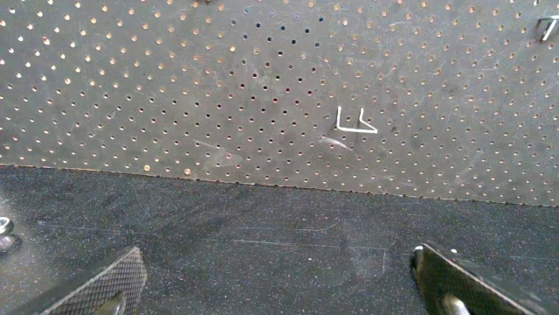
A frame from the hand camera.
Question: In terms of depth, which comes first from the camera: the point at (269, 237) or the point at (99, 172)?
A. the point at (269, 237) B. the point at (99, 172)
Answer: A.

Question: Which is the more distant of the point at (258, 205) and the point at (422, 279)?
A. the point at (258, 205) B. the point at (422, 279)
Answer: A.

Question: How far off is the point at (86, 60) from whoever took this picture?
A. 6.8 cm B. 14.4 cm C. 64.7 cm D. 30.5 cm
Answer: D.

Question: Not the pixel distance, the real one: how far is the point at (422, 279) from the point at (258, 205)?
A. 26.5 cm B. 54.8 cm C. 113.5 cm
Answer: A.

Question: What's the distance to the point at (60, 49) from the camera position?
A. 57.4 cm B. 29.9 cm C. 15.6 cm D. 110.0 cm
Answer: B.

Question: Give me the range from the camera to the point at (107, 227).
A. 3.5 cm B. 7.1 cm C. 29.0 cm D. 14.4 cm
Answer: C.

